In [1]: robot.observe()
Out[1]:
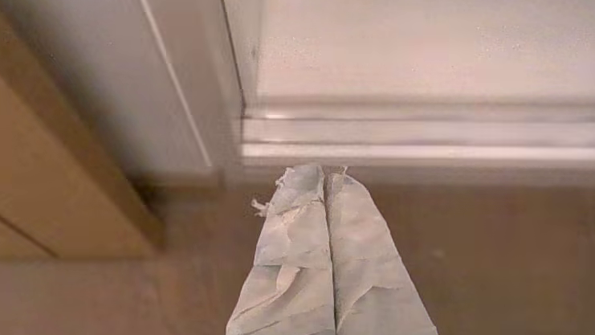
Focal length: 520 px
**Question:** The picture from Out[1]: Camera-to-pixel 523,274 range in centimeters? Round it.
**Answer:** From the lens, pixel 523,274 is about 73 cm away.

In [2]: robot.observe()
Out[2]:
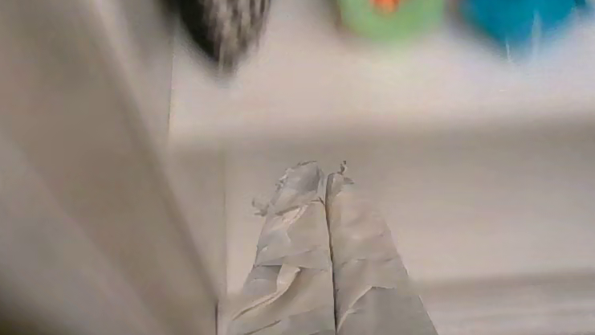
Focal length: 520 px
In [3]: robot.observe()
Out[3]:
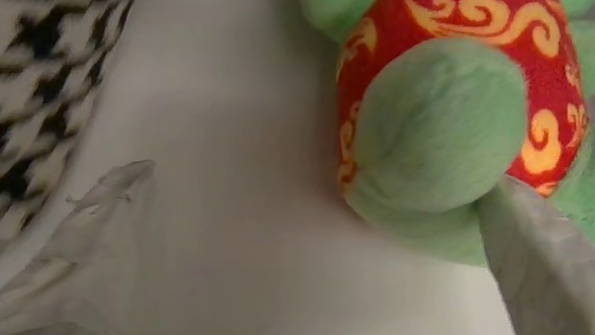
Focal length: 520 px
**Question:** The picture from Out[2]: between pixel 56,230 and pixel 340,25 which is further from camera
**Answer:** Of pixel 56,230 and pixel 340,25, the more remote from the camera is pixel 340,25.

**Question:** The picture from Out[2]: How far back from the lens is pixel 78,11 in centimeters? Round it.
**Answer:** The estimated depth of pixel 78,11 from the camera is 34 cm.

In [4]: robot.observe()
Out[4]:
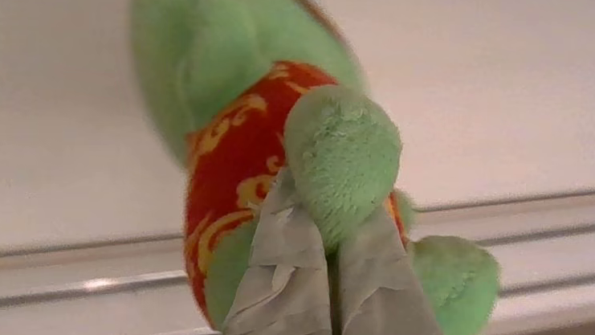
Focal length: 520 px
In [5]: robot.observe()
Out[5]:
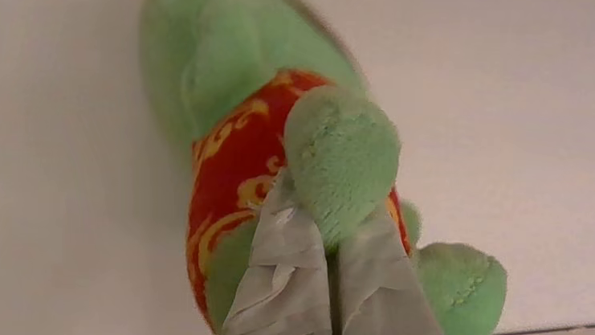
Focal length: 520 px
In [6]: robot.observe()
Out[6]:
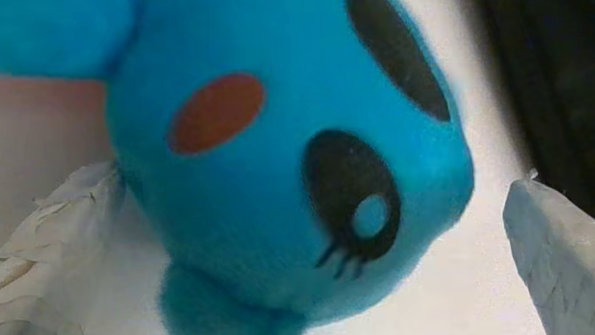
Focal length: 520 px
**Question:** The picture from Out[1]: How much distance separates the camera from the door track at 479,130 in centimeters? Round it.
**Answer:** The depth of the door track at 479,130 is 76 cm.

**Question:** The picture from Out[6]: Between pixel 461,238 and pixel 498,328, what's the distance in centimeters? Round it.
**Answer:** Pixel 461,238 and pixel 498,328 are 4 cm apart.

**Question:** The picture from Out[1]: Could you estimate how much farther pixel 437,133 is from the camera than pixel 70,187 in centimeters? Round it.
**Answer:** The range offset of pixel 437,133 beyond pixel 70,187 is 24 cm.

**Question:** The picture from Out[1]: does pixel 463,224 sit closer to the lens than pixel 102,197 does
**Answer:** no

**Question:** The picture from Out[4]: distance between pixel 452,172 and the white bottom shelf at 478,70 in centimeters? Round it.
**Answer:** Pixel 452,172 and the white bottom shelf at 478,70 sit about 10 cm from each other.

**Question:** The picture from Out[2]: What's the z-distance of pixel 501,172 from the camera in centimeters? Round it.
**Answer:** The scene depth at pixel 501,172 is 99 cm.

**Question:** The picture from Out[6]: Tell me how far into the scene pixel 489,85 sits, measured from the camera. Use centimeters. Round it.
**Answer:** The scene depth at pixel 489,85 is 32 cm.

